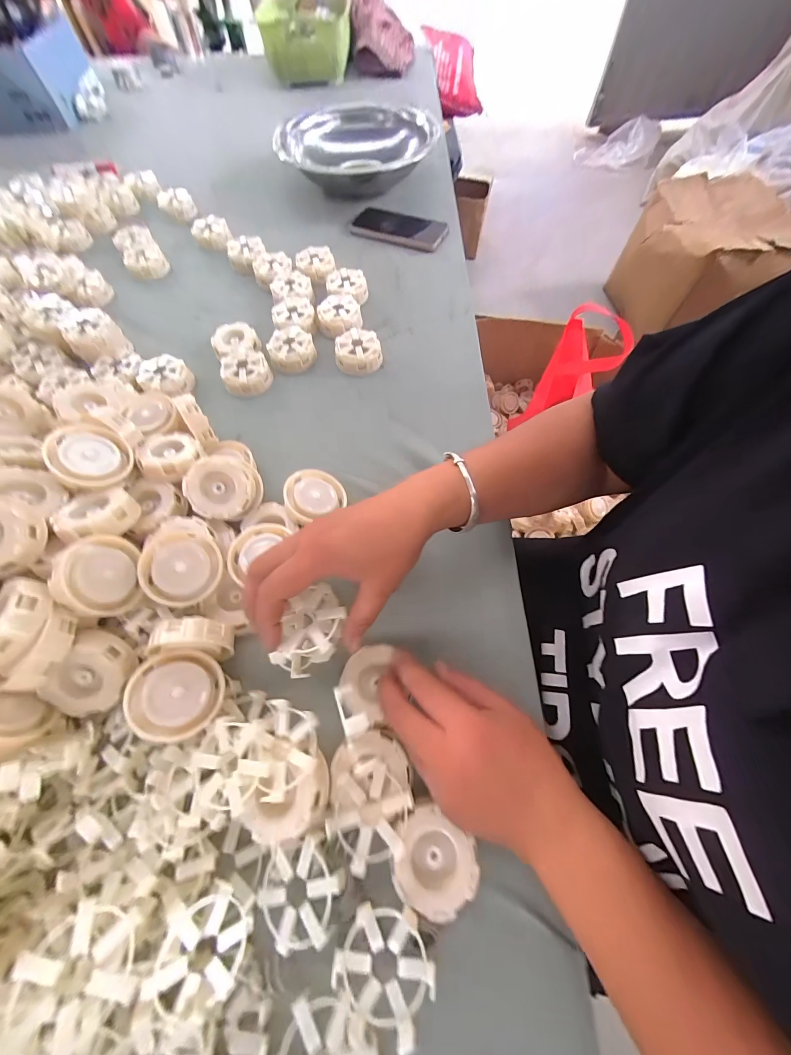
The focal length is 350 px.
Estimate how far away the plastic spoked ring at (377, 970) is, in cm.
21.3
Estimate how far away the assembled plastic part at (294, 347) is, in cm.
47.8
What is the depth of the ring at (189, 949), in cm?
21.3
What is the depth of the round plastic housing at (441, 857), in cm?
24.5
